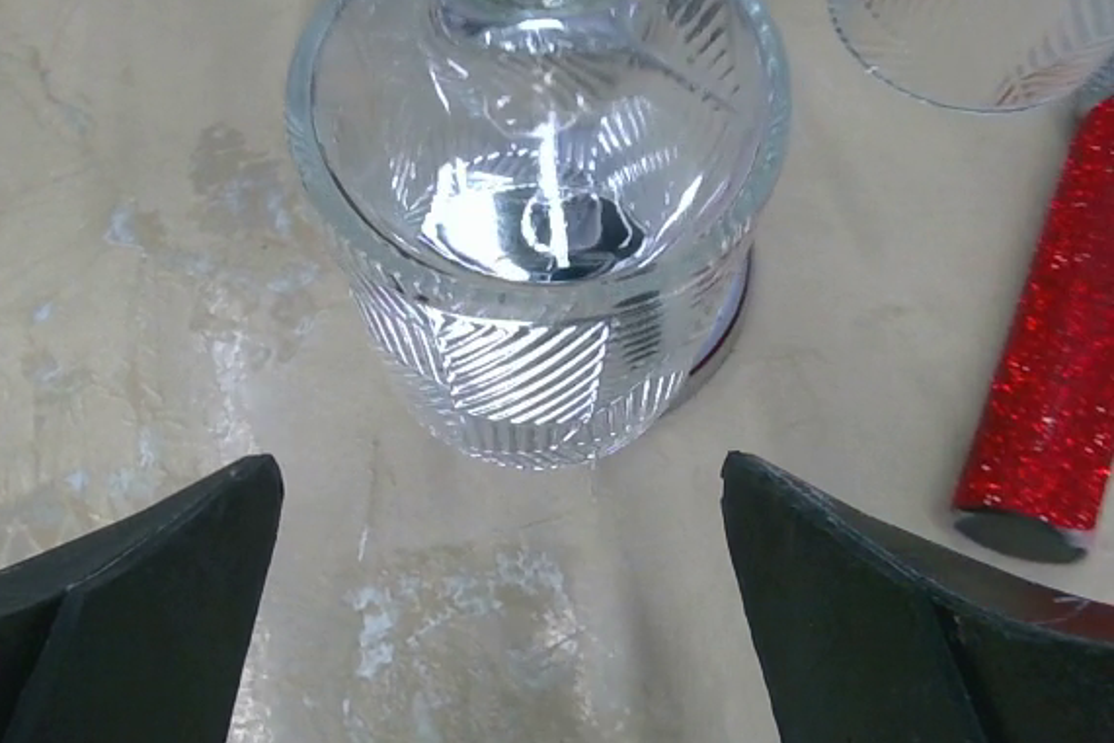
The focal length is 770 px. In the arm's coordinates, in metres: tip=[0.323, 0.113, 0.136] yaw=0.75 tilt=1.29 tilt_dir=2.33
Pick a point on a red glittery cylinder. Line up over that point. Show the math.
Red glittery cylinder: pixel (1029, 494)
Spot straight below the gripper: (509, 578)
Error right in the picture ≈ 0.163 m
Error up in the picture ≈ 0.019 m
Picture right, in the arm's axes = (cos(yaw), sin(yaw)) = (cos(0.75), sin(0.75)) = (0.732, 0.682)
Picture up, in the arm's axes = (-sin(yaw), cos(yaw)) = (-0.682, 0.732)
Move = error right × picture right + error up × picture up = 0.163 × (0.732, 0.682) + 0.019 × (-0.682, 0.732) = (0.106, 0.125) m
New position = tip + move = (0.323, 0.113) + (0.106, 0.125) = (0.429, 0.238) m
Length of the move = √(0.106² + 0.125²) = 0.164 m
Lined up before moving (within 0.02 m)? 0.164 ≥ 0.02, so no
